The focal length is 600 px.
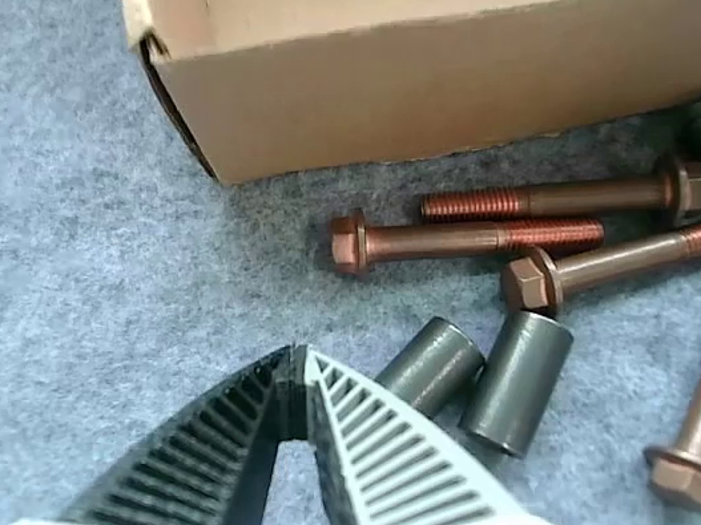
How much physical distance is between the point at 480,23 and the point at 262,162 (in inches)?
2.58

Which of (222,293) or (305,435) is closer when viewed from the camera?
(305,435)

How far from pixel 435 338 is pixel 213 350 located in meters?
0.06

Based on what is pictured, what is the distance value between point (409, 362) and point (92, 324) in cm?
9.1

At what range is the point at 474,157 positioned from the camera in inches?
7.08

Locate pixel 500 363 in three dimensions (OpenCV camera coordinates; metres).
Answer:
(0.037, 0.025, 0.148)

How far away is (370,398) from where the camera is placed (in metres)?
0.11

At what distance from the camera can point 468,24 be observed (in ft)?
0.40

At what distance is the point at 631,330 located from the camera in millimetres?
162

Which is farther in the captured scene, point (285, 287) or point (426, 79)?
point (285, 287)

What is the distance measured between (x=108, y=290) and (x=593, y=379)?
0.447 ft

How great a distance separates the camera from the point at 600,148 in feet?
0.59

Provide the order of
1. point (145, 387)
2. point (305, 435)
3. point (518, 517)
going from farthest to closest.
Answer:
point (145, 387) > point (305, 435) > point (518, 517)

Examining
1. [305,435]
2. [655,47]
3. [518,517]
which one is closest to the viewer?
[518,517]

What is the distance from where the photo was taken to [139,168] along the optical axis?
185mm

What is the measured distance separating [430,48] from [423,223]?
0.05 metres

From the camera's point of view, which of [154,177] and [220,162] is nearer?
[220,162]

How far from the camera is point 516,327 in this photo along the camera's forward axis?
0.15 meters

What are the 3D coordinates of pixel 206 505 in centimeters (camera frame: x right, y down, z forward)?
(-2.0, 3.4, 8.4)

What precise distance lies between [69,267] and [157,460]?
0.10 m

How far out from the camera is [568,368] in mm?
160

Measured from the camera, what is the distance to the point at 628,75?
5.99 inches

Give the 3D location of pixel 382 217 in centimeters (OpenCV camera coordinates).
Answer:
(0.9, -1.3, 17.6)
